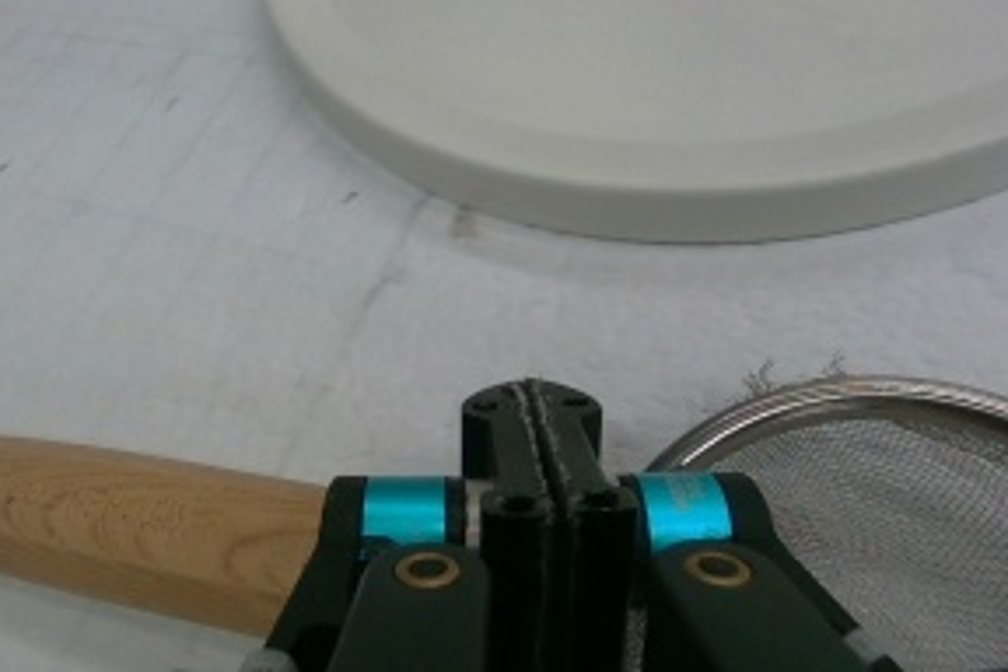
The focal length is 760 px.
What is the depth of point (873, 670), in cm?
6.1
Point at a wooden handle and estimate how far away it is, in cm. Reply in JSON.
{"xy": [71, 516], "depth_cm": 11.9}
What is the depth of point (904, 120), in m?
0.118
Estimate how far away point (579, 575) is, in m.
0.076
